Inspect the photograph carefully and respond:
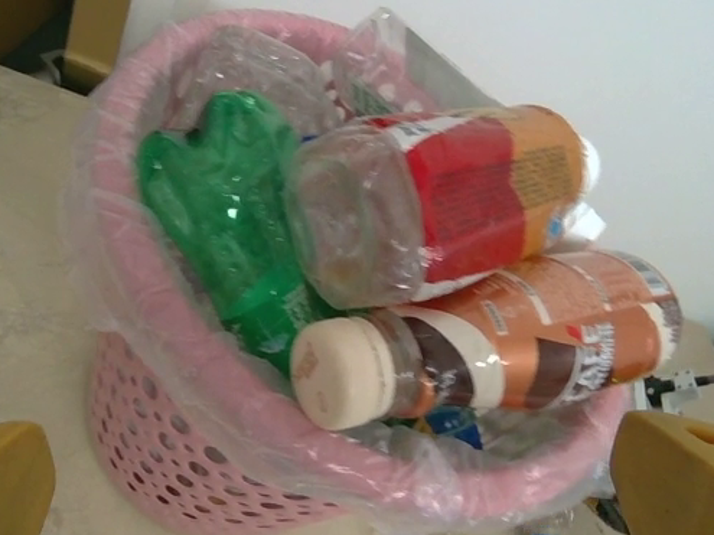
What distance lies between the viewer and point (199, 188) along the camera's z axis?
18.1 centimetres

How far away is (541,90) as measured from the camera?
57.1cm

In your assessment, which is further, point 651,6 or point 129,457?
point 651,6

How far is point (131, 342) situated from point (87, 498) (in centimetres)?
24.5

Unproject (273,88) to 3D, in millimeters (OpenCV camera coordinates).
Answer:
(-38, -82, 253)

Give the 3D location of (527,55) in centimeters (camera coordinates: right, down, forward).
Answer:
(16.4, -20.5, 54.0)

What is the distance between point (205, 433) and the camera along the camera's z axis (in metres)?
0.17

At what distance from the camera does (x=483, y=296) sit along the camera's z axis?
0.19m

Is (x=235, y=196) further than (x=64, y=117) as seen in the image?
No

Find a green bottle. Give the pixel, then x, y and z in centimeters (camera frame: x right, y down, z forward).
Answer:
[227,211], at (-4.3, -1.9, 18.3)

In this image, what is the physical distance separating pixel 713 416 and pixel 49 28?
1.73 meters

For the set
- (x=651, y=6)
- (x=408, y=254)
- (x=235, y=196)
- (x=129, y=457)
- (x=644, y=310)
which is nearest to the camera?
(x=408, y=254)

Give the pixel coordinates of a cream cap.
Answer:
[345,374]

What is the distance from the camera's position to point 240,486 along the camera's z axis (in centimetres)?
25.1

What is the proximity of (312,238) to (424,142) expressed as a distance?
0.154ft

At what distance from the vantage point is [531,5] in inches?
19.70

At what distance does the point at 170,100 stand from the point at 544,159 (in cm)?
15.5

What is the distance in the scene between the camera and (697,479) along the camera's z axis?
3.05 inches

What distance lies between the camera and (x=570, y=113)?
59.3cm
